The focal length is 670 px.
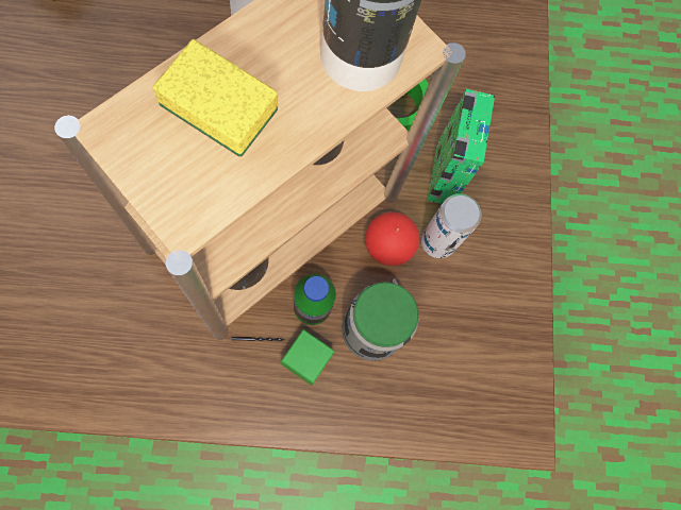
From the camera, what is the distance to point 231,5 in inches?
31.16

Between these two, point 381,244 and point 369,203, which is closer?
point 381,244

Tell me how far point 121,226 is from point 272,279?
0.759ft

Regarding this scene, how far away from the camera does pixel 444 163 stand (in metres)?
0.905

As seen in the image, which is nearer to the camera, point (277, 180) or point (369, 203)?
point (277, 180)

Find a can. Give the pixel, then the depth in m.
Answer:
(451, 225), 0.847 m

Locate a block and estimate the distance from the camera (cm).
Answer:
(306, 357), 87.0 cm

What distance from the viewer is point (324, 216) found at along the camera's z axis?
968mm

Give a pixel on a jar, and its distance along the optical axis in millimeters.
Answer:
(380,321), 802 millimeters

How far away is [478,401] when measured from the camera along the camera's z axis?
3.034 feet

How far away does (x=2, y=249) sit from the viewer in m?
0.924

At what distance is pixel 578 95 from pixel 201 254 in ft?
4.778

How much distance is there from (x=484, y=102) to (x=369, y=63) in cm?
34.3

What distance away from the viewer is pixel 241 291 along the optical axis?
929 mm

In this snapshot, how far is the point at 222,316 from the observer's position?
3.010 ft

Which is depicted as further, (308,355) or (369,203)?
(369,203)

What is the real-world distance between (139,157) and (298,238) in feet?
1.327

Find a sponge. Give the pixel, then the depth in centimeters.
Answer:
[216,97], 55.8 centimeters

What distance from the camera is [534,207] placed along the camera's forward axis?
100.9 cm

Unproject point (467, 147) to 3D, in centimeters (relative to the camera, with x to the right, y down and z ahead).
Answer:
(16.0, -13.6, 84.3)

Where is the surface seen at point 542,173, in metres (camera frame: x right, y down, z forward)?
(0.308, -0.124, 1.025)
